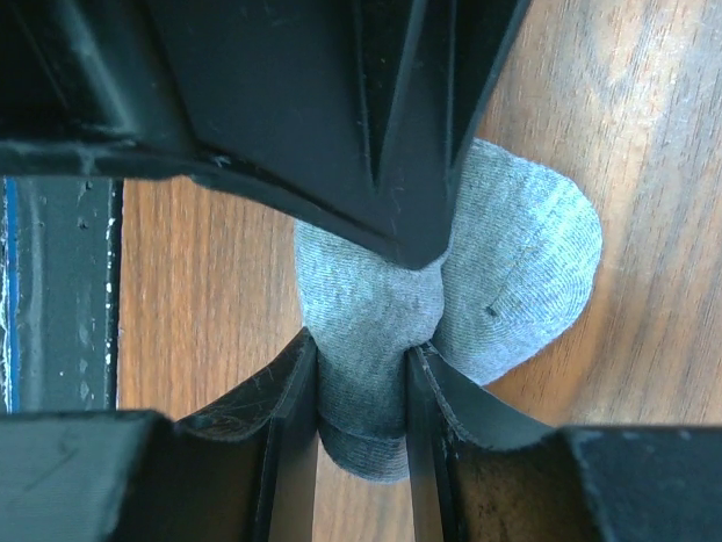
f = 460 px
depth of the surface at (301,48)
Give it in centimetres. Round it. Use a full sentence.

The distance from the camera to the surface at (301,48) comes out to 6 cm.

Work out how far the surface at (362,501) is from the camera's viewpoint. Give it in centimetres. Round it. Use a full sentence.

Along the camera's viewing axis, the surface at (362,501) is 18 cm out.

Could you work out the distance between the surface at (499,29) and the surface at (690,165), in centimetres? Round it. Use a full sentence.

Between the surface at (499,29) and the surface at (690,165), the distance is 8 cm.

